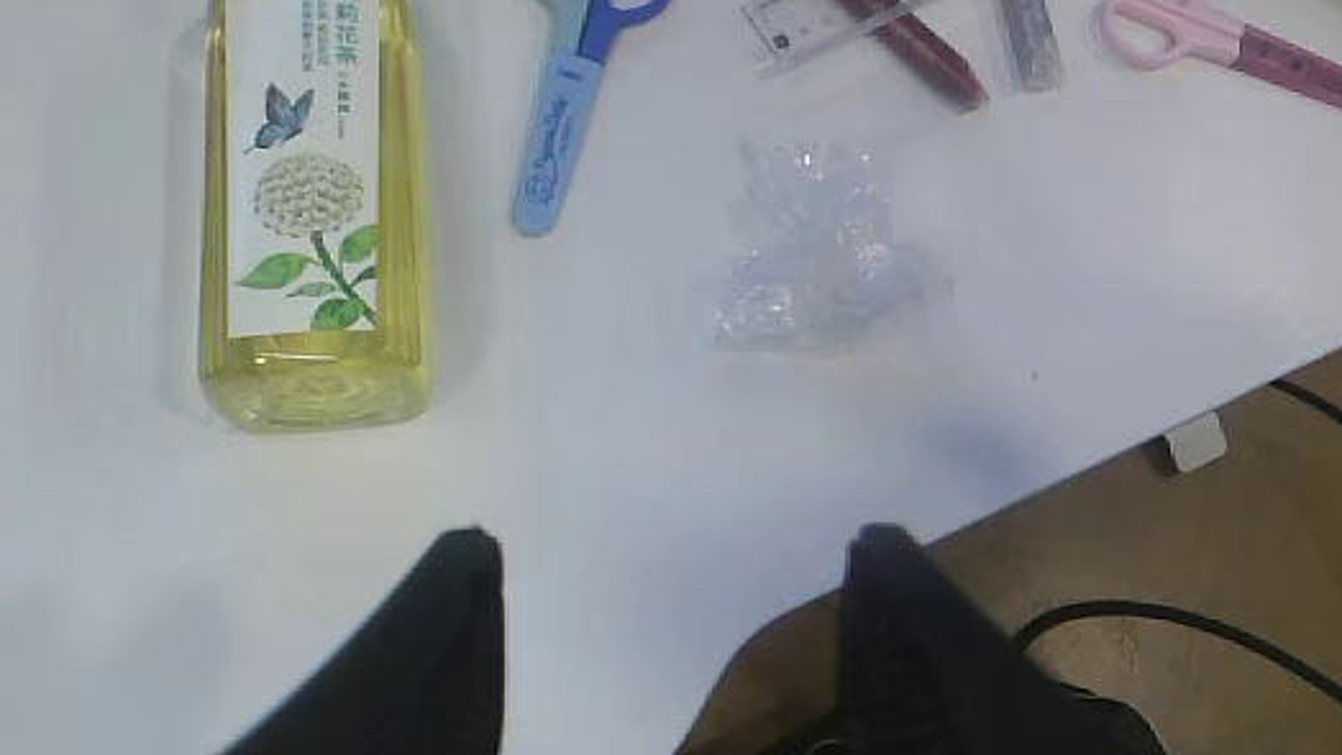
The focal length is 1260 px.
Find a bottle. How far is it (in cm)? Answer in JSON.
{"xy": [318, 147], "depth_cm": 34.8}
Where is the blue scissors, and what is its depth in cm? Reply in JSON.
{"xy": [574, 70], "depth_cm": 43.5}
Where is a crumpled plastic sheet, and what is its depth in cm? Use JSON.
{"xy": [818, 249], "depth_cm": 42.7}
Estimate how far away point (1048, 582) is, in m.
1.190
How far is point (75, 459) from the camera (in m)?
0.369
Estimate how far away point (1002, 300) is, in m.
0.434
